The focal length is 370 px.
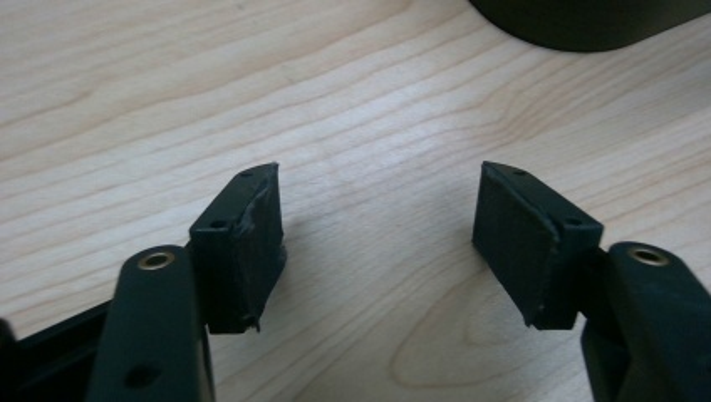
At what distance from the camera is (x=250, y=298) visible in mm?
73

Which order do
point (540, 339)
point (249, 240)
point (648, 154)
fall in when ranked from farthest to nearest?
point (648, 154) → point (540, 339) → point (249, 240)

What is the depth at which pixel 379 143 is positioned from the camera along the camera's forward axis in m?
0.120

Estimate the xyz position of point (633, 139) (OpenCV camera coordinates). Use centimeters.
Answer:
(9.1, -2.0, 11.9)

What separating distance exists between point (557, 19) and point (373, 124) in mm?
73

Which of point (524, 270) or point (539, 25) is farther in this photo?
point (539, 25)

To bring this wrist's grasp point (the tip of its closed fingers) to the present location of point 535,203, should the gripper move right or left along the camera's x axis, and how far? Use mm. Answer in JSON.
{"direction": "right", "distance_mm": 31}

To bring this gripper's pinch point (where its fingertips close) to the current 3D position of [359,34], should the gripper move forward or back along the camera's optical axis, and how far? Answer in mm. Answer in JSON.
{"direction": "forward", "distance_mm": 32}

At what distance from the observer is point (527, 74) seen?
0.131 m

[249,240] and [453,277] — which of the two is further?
[453,277]

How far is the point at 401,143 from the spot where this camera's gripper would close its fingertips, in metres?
0.021

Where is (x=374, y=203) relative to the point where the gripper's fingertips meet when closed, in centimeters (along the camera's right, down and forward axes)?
(0.1, 0.5, 0.3)

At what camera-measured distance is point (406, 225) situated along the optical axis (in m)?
0.108

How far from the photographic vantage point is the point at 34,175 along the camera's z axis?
117 mm

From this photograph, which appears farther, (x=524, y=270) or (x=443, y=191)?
(x=443, y=191)

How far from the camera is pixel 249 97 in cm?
12.8

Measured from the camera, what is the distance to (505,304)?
98 millimetres

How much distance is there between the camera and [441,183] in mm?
113

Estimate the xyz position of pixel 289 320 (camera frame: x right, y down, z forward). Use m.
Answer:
(-0.018, 0.032, 0.097)

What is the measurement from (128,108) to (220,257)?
93 millimetres

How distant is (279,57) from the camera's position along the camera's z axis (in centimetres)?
13.6

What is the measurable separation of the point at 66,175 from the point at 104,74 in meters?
0.043

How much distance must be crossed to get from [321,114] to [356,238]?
0.046 m

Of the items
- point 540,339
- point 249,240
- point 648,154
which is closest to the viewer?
point 249,240

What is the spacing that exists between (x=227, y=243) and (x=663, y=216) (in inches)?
4.80

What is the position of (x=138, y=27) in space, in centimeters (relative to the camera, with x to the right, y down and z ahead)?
(-8.7, -7.0, 14.4)

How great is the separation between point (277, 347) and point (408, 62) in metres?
0.105
